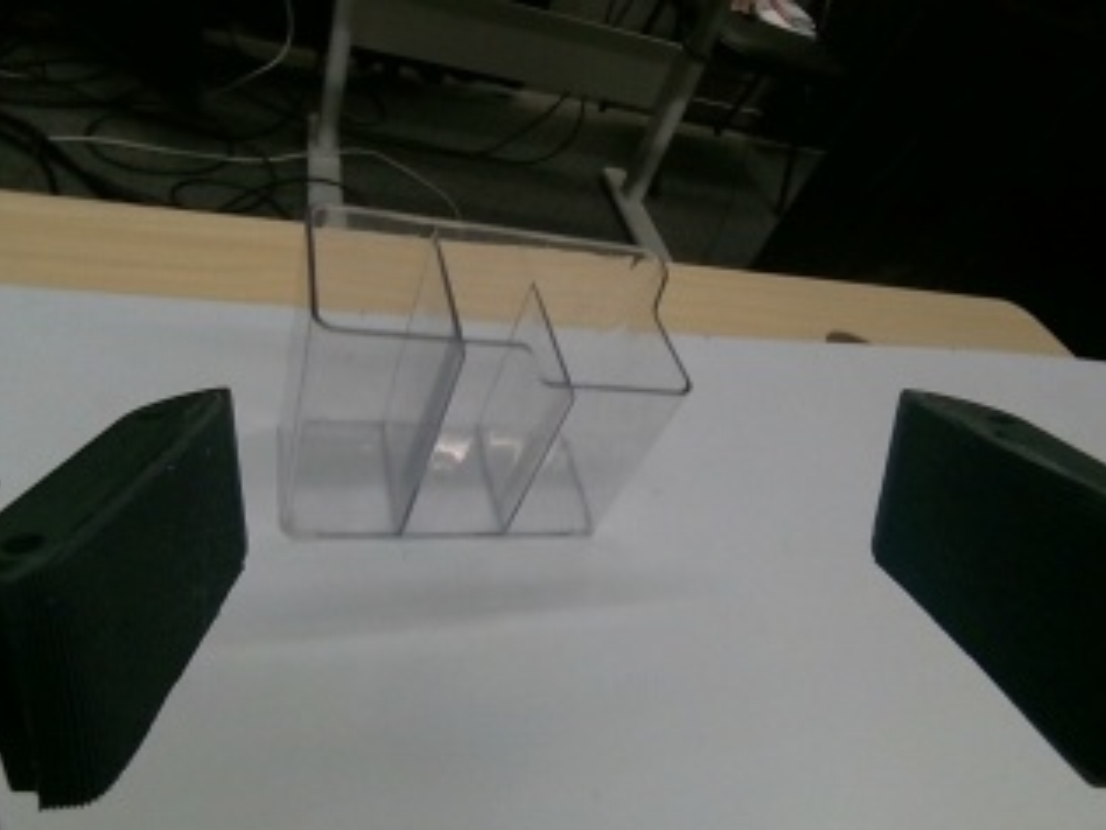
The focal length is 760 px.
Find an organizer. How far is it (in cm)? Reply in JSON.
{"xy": [488, 390], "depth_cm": 23.5}
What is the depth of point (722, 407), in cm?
39.8
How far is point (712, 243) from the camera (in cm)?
179.4
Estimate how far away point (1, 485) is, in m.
0.254
